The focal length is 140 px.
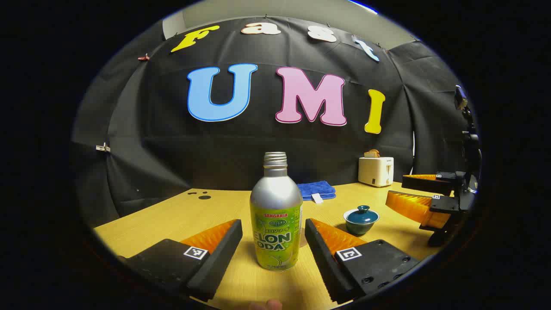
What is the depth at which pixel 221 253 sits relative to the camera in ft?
0.235

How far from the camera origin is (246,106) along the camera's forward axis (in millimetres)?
548

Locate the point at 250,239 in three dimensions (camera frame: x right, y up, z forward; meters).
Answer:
(-0.051, -0.197, 0.241)

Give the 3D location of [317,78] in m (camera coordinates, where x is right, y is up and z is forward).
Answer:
(0.219, 0.459, 0.577)

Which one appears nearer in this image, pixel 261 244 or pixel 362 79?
pixel 261 244

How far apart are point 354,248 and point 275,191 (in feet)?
0.348

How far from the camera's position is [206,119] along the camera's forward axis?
0.535 meters

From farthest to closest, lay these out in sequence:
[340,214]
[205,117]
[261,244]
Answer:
[205,117] → [340,214] → [261,244]

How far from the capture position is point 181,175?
1.844 ft

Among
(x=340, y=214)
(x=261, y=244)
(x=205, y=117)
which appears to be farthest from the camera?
(x=205, y=117)

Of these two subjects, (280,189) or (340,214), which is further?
(340,214)

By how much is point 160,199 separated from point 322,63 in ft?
4.008

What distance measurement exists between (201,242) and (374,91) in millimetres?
1068

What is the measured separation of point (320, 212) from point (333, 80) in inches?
28.54

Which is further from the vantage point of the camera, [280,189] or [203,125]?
[203,125]

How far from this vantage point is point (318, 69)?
572 millimetres

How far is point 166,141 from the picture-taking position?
1.735 ft

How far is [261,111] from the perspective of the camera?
22.30 inches

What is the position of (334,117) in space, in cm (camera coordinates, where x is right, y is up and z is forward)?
(29.6, 22.6, 61.4)

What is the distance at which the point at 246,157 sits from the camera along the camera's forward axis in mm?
589

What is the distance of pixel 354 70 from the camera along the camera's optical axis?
0.605 meters

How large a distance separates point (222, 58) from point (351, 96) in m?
0.741

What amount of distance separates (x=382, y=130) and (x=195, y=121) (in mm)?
1056
